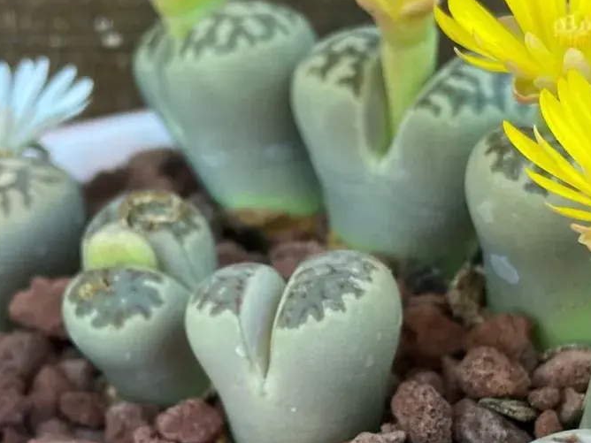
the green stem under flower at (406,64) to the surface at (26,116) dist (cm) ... 4.8
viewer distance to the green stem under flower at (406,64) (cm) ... 17.4
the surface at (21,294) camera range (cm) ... 18.4
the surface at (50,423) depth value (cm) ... 18.1
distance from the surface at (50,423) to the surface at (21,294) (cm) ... 1.5
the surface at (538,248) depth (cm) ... 16.3
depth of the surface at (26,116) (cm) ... 19.3
